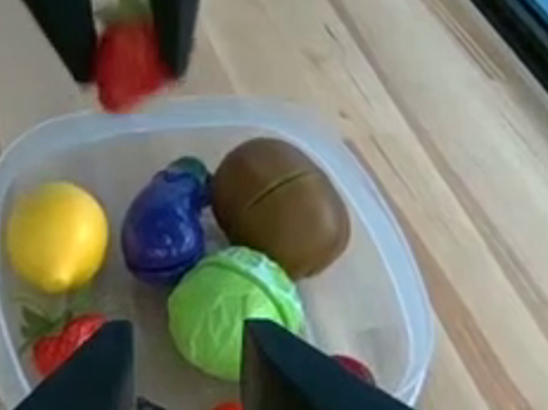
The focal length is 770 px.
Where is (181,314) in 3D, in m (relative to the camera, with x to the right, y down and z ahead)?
(-0.037, 0.043, 0.301)

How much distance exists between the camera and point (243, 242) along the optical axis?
33.1 centimetres

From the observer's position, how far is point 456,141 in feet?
1.491

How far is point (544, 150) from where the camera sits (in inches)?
18.23

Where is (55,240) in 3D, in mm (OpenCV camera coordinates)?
(-87, 14, 298)

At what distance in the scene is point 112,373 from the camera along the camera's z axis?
0.085m

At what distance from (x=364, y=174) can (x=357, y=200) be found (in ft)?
0.062

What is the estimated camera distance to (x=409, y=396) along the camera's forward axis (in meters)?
0.336

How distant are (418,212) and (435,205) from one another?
0.011 meters

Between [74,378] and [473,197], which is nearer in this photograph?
[74,378]

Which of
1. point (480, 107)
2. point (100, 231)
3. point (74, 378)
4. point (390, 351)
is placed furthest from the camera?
point (480, 107)

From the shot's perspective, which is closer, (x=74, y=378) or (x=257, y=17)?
(x=74, y=378)

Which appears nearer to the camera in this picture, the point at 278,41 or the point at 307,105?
the point at 307,105

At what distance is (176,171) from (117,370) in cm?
25.9

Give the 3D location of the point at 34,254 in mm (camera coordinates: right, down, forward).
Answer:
(-96, 20, 298)

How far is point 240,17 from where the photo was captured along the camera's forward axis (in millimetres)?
489

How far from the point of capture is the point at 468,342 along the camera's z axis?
366 mm

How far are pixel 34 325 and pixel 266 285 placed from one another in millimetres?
101

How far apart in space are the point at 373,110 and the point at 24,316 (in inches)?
9.27

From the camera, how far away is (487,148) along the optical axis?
1.493ft

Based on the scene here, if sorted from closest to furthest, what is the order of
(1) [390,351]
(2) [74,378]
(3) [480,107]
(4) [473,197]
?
(2) [74,378], (1) [390,351], (4) [473,197], (3) [480,107]

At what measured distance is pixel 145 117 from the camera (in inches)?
16.32

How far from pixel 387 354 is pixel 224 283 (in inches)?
3.60
